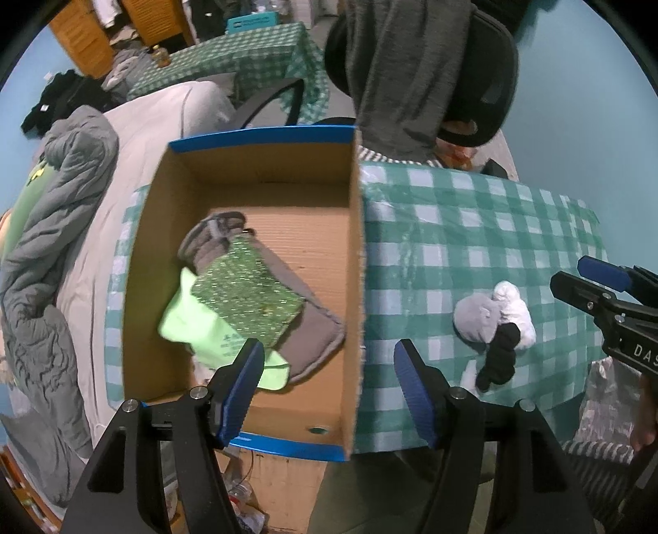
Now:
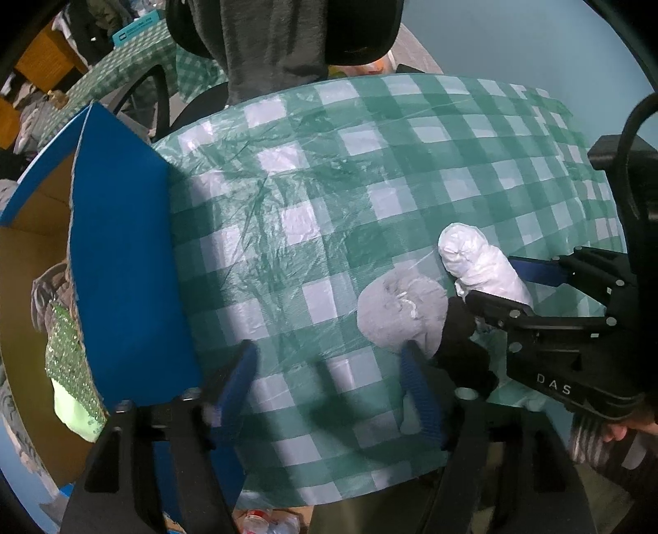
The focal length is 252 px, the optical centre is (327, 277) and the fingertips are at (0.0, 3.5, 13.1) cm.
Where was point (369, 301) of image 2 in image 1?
[463, 305]
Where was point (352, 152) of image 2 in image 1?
[464, 224]
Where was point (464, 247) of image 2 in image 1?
[508, 294]
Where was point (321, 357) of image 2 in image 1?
[426, 335]
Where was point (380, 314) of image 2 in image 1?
[469, 312]
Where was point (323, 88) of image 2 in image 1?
[454, 176]
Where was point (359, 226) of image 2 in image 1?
[461, 267]
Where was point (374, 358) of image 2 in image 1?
[452, 343]
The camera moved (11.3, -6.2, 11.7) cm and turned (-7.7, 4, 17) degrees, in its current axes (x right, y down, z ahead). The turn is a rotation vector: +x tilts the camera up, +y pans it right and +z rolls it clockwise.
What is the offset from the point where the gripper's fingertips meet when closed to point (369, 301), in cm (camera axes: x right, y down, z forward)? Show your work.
In image 1: (463, 305)
Lens distortion: too large to triangulate
Depth ≈ 15.7 cm
Right of the camera = (x - centre x) * depth / focal length = (369 - 327) * 15.7 / 252 = 2.6 cm
Down from the camera = (y - centre y) * depth / focal length = (301 - 277) * 15.7 / 252 = 1.5 cm
From the fingertips = (right, down, depth) - fingertips = (2.6, 1.5, 15.7) - (0.0, 3.5, 13.1) = (2.6, -2.0, 2.6) cm
Would the fingertips close on that exact spot? no
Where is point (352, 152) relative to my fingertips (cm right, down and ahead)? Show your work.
In image 1: (464, 224)
Lens distortion: too large to triangulate
Depth ≈ 18.7 cm
Right of the camera ≈ 2.0 cm
Down from the camera ≈ -10.1 cm
From the fingertips = (right, down, depth) - fingertips = (2.0, -10.1, 18.7) - (0.0, 3.5, 13.1) = (2.0, -13.6, 5.6) cm
Would the fingertips close on that exact spot? no
